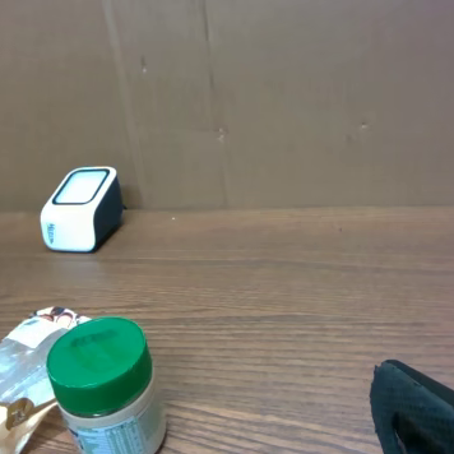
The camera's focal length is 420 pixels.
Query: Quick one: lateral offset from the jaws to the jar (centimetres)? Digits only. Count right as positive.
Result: -4.7
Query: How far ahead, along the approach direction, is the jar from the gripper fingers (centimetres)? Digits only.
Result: 12.5
